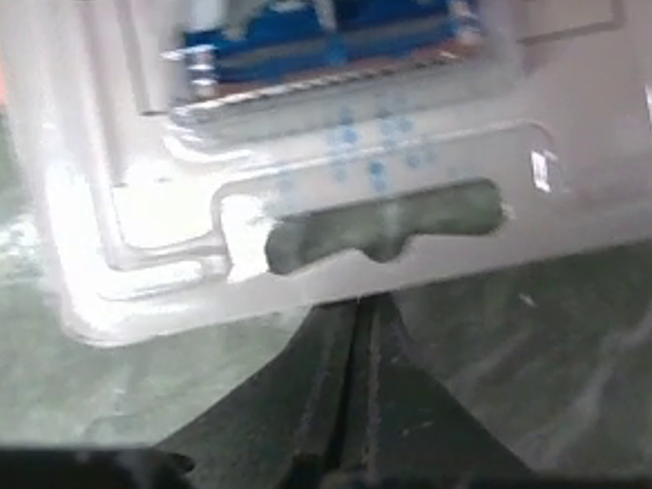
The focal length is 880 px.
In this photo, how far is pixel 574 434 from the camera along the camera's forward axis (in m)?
0.16

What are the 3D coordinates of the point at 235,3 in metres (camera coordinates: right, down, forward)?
(-0.013, -0.034, 0.123)

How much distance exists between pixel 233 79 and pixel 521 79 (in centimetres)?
4.0

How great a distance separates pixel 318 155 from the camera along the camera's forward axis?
0.406 ft

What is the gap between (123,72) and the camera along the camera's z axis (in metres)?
0.13

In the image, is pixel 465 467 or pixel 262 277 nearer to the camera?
pixel 465 467

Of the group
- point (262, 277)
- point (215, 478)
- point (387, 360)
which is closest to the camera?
point (215, 478)

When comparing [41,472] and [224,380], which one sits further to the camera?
[224,380]

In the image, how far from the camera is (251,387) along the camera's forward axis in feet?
0.33

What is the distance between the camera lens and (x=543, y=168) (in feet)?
0.40

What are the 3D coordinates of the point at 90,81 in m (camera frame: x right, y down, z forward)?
(-0.034, -0.024, 0.128)

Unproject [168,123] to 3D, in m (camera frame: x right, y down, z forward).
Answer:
(-0.022, -0.017, 0.127)

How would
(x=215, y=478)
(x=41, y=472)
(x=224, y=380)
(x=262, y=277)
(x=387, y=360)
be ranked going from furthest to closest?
(x=224, y=380), (x=262, y=277), (x=387, y=360), (x=215, y=478), (x=41, y=472)

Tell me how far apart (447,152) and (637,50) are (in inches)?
1.20

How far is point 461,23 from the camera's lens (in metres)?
0.12

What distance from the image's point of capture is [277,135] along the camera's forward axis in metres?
0.12

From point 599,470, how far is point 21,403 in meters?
0.11

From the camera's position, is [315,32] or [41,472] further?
[315,32]

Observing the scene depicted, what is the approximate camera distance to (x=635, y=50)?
0.12 meters

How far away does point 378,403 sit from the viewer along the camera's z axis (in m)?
0.09

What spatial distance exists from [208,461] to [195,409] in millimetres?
87

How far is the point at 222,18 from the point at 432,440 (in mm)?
69

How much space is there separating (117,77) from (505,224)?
5.9cm
